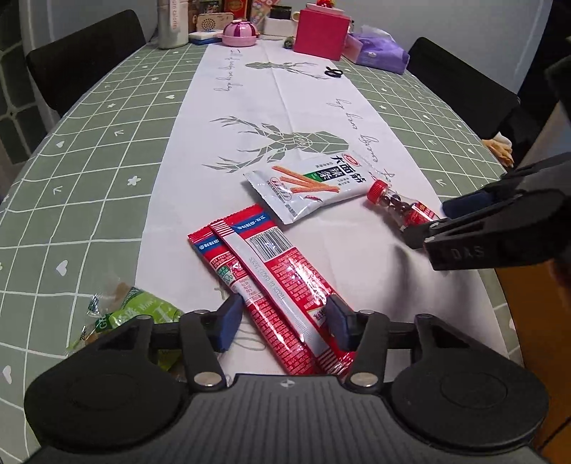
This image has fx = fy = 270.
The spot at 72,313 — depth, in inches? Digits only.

5.4

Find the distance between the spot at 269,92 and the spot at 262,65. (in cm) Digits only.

13.9

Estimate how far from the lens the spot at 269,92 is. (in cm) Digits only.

35.6

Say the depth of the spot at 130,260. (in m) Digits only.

0.170

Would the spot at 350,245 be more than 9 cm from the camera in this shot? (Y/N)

Y

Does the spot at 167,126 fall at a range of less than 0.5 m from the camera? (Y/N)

Y

